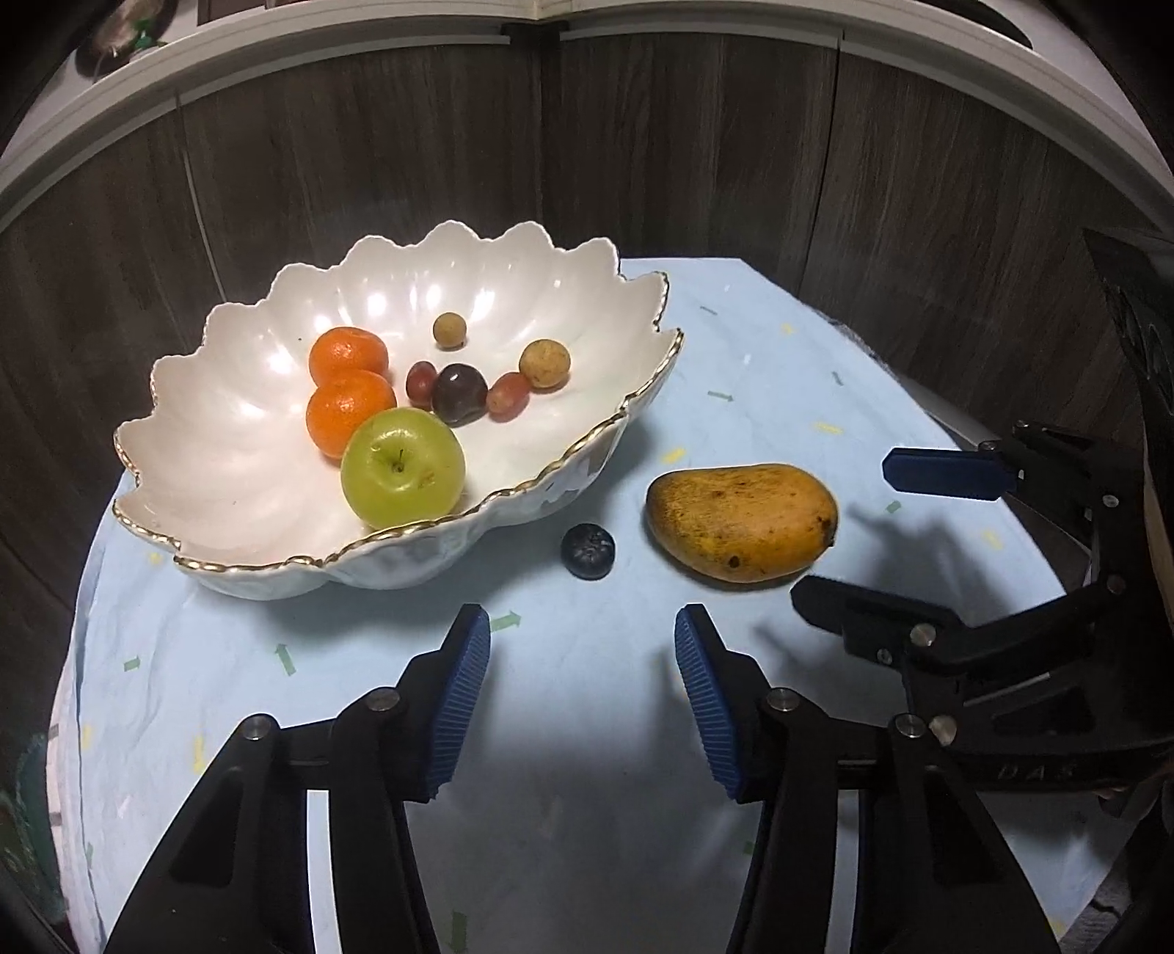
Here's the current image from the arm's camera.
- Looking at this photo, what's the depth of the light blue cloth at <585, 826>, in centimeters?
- The distance from the camera to the light blue cloth at <585, 826> is 10.9 cm.
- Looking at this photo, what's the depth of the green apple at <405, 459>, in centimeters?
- The distance from the camera to the green apple at <405, 459> is 14.7 cm.
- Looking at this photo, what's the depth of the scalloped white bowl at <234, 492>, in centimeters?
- The distance from the camera to the scalloped white bowl at <234, 492> is 17.5 cm.
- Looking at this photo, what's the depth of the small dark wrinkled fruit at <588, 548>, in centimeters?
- The distance from the camera to the small dark wrinkled fruit at <588, 548> is 16.7 cm.
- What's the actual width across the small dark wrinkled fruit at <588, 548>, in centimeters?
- The physical width of the small dark wrinkled fruit at <588, 548> comes out to 2.0 cm.
